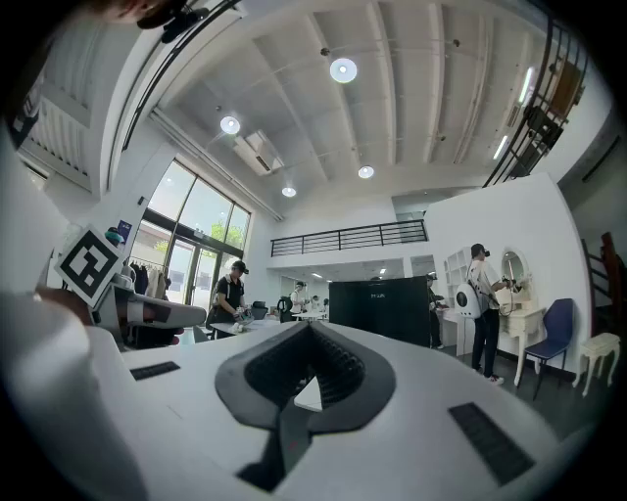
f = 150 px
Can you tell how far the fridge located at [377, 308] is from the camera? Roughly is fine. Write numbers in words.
fifty-four centimetres
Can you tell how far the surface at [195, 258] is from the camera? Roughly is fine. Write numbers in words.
three hundred seventy-seven centimetres
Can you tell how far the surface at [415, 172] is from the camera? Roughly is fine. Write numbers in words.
four hundred eighty-six centimetres
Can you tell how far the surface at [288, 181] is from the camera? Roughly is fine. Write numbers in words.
five hundred seventy-five centimetres
